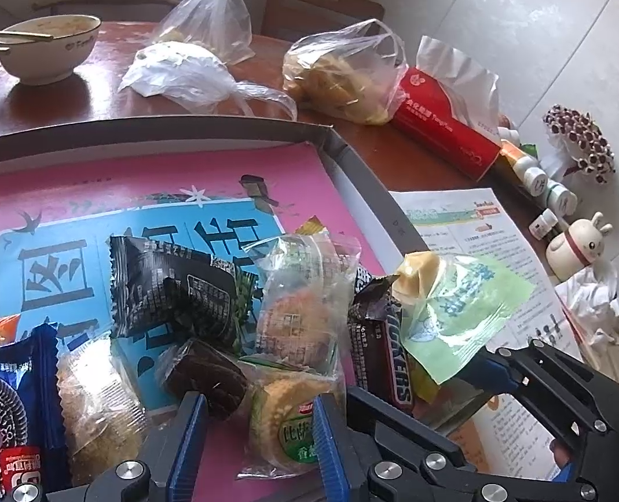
By my estimate, pixel 349,232 is 0.243 meters from the camera.
Measured from the camera, the farther of pixel 539,170 and pixel 566,328 is pixel 539,170.
Looking through the camera, pixel 65,229 is about 0.159 meters away.
Measured from the camera, pixel 234,88 is 0.274 meters away.
Comparing pixel 36,221 with pixel 170,489, the nearer to the camera is pixel 170,489.
